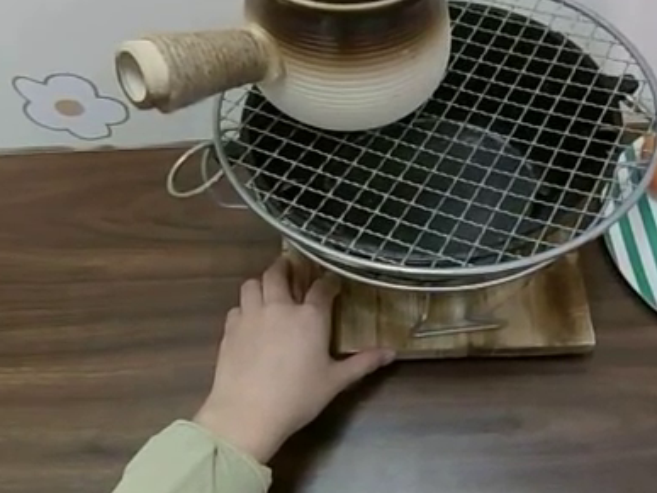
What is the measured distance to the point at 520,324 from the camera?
1.725 feet

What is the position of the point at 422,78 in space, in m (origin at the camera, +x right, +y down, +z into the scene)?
(0.051, -0.100, 0.420)

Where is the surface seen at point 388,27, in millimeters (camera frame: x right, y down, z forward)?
(31, -124, 399)

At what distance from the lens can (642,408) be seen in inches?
20.22

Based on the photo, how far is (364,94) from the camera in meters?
0.411

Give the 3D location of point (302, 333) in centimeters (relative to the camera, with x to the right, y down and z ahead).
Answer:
(-1.5, 5.7, 48.0)

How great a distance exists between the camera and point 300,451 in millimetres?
530

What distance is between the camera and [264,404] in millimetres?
447

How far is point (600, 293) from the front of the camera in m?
0.563

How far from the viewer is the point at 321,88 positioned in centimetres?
41.2

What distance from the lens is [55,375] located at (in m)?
0.580

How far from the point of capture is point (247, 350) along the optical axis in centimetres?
47.4
